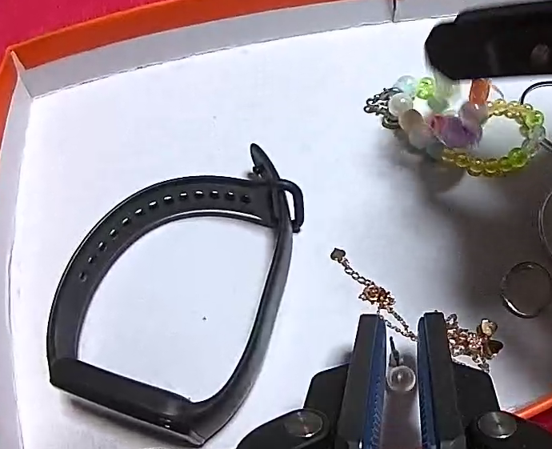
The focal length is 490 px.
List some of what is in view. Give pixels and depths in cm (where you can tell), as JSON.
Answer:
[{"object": "beaded bracelet", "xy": [467, 132]}, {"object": "gold chain", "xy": [379, 296]}, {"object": "small pearl earring", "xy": [402, 378]}, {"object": "black wristband", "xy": [171, 300], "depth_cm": 15.5}, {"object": "small ring", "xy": [527, 290]}, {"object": "orange-rimmed tray", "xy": [211, 8], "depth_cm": 20.4}]

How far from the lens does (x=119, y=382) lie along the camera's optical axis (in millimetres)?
118

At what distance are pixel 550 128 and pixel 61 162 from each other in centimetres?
20.5

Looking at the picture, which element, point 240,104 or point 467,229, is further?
point 240,104

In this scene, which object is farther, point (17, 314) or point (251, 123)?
point (251, 123)

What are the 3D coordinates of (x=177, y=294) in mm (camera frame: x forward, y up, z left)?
(155, -22, 32)

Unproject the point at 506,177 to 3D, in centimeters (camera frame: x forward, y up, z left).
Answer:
(16.9, 1.8, -8.6)

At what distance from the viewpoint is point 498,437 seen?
0.072 m

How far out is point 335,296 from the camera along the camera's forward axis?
151mm

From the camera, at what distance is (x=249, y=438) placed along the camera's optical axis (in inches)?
3.19

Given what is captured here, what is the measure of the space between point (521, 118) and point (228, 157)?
12.0cm

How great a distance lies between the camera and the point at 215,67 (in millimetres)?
213

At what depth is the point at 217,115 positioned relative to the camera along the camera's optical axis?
19.6 centimetres

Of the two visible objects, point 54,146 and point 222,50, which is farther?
point 222,50

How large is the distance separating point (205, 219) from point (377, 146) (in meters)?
0.069

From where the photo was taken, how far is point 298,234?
0.538 ft

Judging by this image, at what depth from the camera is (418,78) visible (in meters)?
0.201

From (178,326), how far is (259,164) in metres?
0.058
